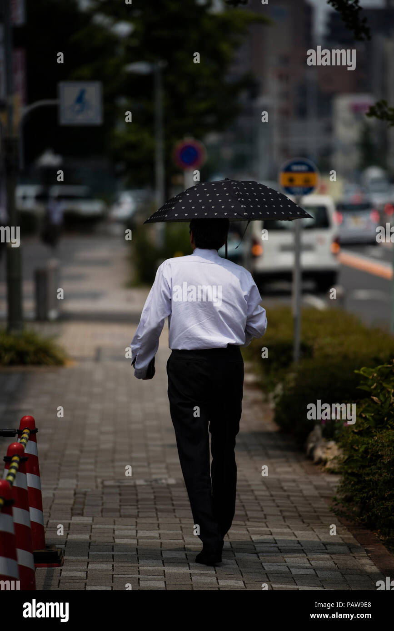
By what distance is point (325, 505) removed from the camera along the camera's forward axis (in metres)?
6.43

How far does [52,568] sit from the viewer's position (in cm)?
487

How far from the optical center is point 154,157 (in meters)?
29.6

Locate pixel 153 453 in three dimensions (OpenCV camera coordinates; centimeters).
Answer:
(-32, 104, 797)

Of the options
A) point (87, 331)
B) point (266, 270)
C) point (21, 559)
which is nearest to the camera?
point (21, 559)

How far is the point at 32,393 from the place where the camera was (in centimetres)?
1055

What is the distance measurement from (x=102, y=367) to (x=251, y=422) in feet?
12.1

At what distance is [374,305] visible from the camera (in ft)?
64.4

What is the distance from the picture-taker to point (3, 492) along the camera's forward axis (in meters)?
3.52

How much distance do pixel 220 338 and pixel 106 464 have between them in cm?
303

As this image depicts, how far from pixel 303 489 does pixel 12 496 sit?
3479 millimetres

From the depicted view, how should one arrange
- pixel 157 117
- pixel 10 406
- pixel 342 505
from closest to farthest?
pixel 342 505
pixel 10 406
pixel 157 117

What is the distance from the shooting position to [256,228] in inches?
808

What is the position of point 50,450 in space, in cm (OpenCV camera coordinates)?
(-110, 102, 800)

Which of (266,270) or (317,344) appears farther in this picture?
(266,270)

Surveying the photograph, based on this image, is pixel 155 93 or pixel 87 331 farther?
pixel 155 93

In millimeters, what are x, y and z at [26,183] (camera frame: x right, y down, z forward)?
(-11774, -9121, 73312)

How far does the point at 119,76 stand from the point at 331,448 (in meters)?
23.1

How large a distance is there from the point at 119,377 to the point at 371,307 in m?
8.46

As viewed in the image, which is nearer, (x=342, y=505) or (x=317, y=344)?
(x=342, y=505)

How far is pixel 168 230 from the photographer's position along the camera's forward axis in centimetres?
2438

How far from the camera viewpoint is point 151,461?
25.2 ft

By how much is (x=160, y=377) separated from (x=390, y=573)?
7.14 meters
